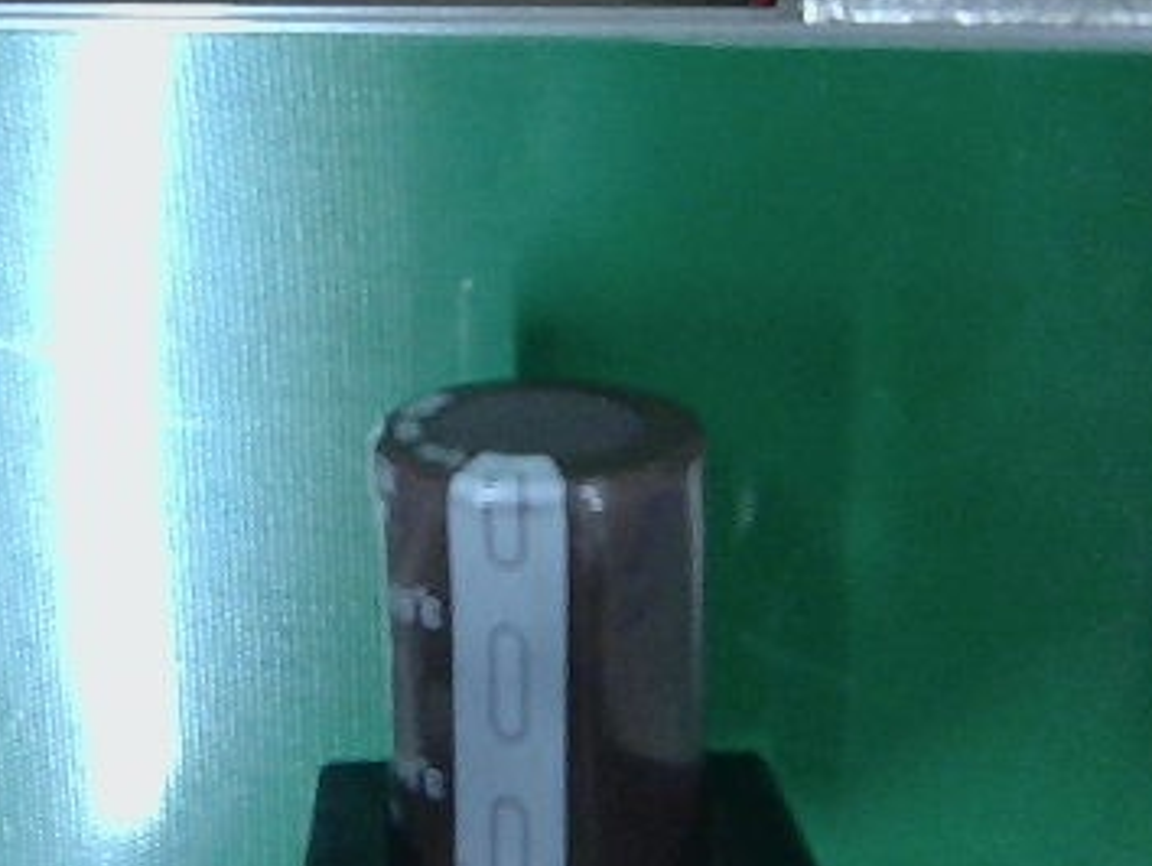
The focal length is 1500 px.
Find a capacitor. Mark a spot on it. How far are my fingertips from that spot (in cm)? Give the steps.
Where the fingertips would meet: at (541, 849), depth ≈ 16.0 cm
Capacitor: at (538, 502), depth ≈ 13.0 cm
Forward = object depth - fingertip depth = 13.0 - 16.0 = -3.0 cm
Right of the fingertips ≈ -0.2 cm
Down from the fingertips ≈ -4.1 cm
Straight-line distance = sqrt(forward^2 + right^2 + down^2) = sqrt((-3.0)^2 + (-0.2)^2 + (-4.1)^2) = 5.1 cm
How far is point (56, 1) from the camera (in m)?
0.23
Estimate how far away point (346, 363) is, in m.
0.17
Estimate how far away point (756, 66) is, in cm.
15.0
